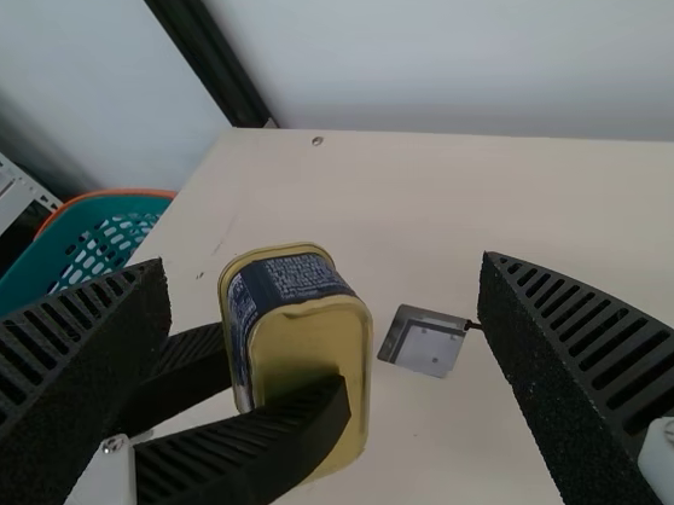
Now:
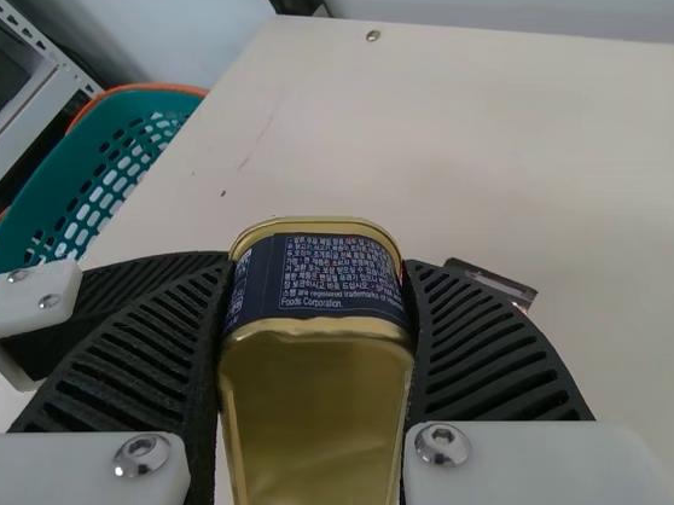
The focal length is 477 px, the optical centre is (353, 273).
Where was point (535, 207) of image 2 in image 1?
[460, 258]
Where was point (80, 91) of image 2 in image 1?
[35, 201]
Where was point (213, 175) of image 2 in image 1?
[189, 262]
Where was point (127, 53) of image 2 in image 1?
[81, 165]
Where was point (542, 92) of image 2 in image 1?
[454, 175]
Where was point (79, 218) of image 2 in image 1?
hidden
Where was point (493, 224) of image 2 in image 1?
[430, 274]
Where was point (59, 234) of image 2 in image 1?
hidden
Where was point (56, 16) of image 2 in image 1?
[9, 136]
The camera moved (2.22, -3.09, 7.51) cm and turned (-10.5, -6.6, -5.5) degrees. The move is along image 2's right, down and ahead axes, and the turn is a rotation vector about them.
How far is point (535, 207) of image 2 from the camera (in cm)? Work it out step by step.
Same point in image 1: (460, 258)
Lens distortion: small
With the camera's turn undone = (460, 258) rotated by (10.5, 6.6, 5.5) degrees = (528, 181)
Shift in y = 181 - 207 = -26 px
Pixels from centre = 181 - 273 = -92 px
Depth = (focal length * move down - pixels from centre * move ahead) / shift = (477 * (-3.09) - (-92) * 7.51) / (-26) = (-1473.93 - (-690.92)) / (-26) = -783.01 / (-26) = 30.1 cm
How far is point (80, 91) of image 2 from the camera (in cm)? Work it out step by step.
Same point in image 1: (35, 201)
Lens distortion: small
With the camera's turn undone = (35, 201) rotated by (10.5, 6.6, 5.5) degrees = (108, 88)
Shift in x = 108 - 80 = 28 px
Pixels from centre = 108 - 353 = -245 px
Depth = (focal length * move right - pixels from centre * move ahead) / shift = (477 * 2.22 - (-245) * 7.51) / 28 = (1058.94 - (-1839.95)) / 28 = 2898.89 / 28 = 103.5 cm
